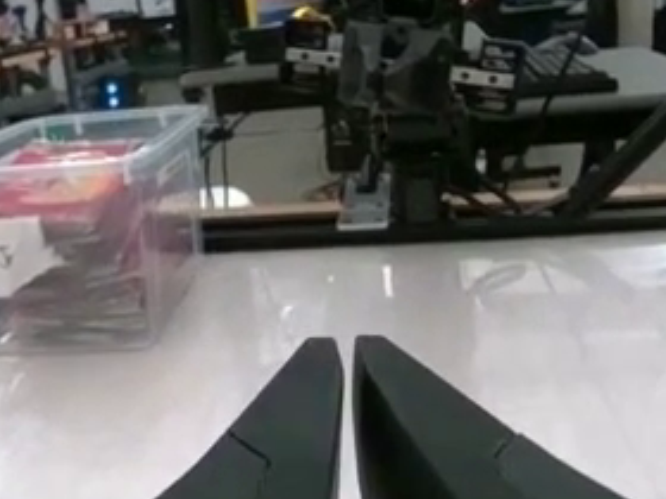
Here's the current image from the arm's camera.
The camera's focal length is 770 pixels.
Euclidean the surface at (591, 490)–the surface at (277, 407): 3 centimeters.
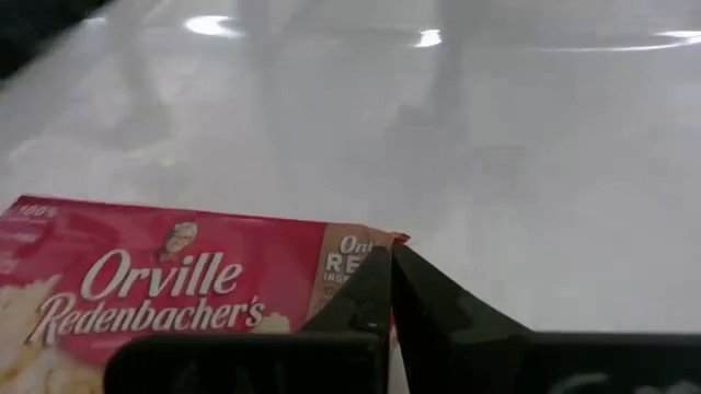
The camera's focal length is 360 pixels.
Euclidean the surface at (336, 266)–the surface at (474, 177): 8 centimeters.
